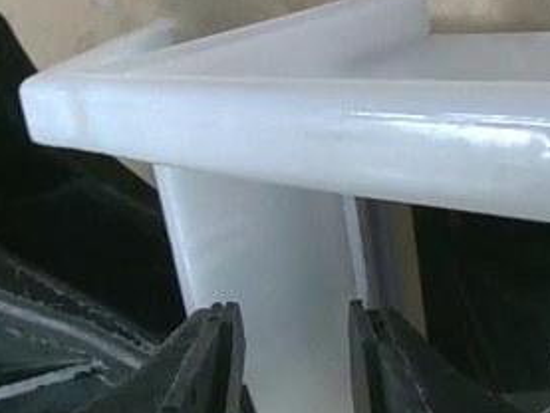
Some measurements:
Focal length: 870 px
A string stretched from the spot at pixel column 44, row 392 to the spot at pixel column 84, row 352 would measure 2 cm.
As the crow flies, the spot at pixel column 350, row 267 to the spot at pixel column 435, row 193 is 8 cm.
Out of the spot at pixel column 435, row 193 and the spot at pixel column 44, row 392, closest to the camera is the spot at pixel column 435, row 193.
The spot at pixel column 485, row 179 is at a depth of 8 cm.
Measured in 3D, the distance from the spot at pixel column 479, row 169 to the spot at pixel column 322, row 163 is 2 cm.
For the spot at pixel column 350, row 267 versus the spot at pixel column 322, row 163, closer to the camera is the spot at pixel column 322, row 163.
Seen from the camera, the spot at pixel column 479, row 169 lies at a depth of 8 cm.
